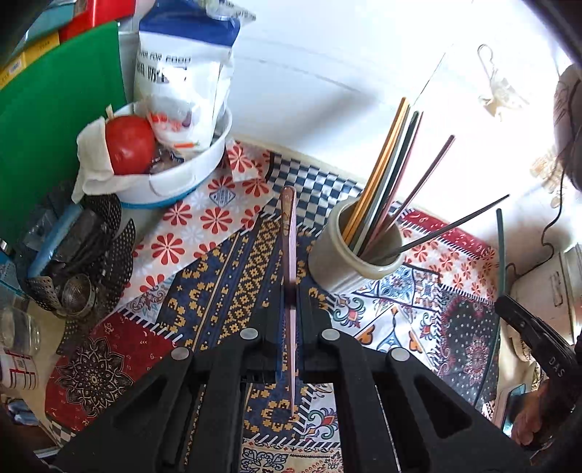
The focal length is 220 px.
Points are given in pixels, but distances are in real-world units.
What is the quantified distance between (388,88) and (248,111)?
19.7 centimetres

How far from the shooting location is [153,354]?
0.185 metres

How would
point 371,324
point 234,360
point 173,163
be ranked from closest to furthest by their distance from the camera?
point 234,360
point 173,163
point 371,324

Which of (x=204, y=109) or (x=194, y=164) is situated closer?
(x=204, y=109)

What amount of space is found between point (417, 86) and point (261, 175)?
0.268m

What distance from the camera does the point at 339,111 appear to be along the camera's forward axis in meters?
0.258

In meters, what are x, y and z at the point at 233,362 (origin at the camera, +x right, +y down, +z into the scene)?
(-0.019, 0.041, 0.062)

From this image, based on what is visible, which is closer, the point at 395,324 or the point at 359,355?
the point at 359,355

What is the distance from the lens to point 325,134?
29.3 centimetres

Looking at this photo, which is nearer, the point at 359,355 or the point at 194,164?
the point at 359,355

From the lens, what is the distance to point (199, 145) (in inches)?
8.12

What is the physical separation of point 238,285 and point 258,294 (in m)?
0.026

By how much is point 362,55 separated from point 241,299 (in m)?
0.319

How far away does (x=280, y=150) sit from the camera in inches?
12.80

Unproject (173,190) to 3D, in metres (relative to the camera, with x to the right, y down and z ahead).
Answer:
(-0.113, -0.042, 0.190)

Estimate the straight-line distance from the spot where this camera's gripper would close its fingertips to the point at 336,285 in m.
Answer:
0.129

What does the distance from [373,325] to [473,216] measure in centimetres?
18.5

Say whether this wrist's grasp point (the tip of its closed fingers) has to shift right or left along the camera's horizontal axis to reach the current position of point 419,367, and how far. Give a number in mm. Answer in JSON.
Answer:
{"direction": "right", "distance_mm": 42}

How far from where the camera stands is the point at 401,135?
20.8cm

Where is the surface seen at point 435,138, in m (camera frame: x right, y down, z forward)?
(0.199, -0.132, 0.242)

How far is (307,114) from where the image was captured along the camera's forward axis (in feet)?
0.900

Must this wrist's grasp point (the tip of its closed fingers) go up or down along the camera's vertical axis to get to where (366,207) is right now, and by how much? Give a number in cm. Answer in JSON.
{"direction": "up", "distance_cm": 6.4}

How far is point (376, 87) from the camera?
216mm

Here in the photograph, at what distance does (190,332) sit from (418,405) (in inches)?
9.17

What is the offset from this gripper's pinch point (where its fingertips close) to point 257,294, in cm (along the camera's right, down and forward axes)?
(-4.0, 3.6, 12.1)

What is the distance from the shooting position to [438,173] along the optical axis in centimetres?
28.3

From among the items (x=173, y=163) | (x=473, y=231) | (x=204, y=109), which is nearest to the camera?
(x=204, y=109)
